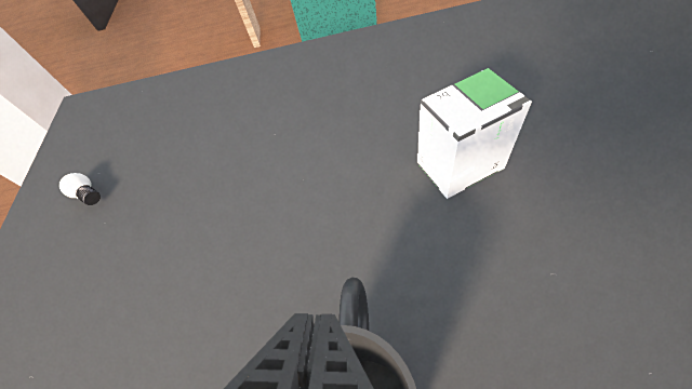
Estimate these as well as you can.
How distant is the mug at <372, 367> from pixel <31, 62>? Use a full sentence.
The distance of pixel <31, 62> from the mug at <372, 367> is about 1.485 meters.

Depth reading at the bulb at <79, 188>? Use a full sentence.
From the viewpoint of this photo, the bulb at <79, 188> is 0.352 meters away.

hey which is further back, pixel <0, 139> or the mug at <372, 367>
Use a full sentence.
Measured from the camera, the farther of pixel <0, 139> and the mug at <372, 367> is pixel <0, 139>.

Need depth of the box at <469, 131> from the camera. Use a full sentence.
The box at <469, 131> is at a depth of 0.238 meters.

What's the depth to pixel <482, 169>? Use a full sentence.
From the lens, pixel <482, 169> is about 0.293 meters away.

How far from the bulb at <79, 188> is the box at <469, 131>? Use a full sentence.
The distance separating the box at <469, 131> and the bulb at <79, 188> is roughly 0.387 meters.

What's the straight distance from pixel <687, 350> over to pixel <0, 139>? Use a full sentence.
The distance of pixel <687, 350> from pixel <0, 139> is about 1.661 meters.

